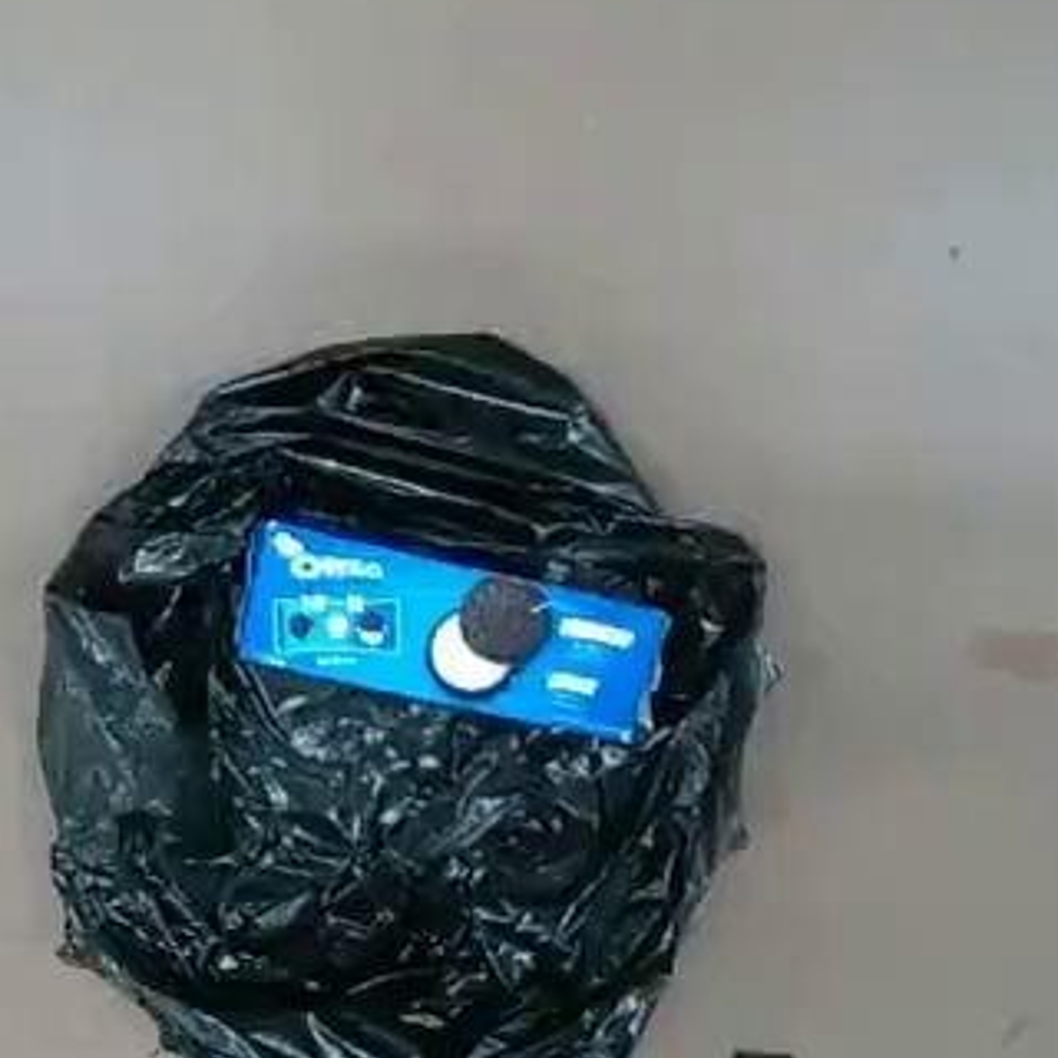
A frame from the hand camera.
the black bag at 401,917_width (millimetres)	330
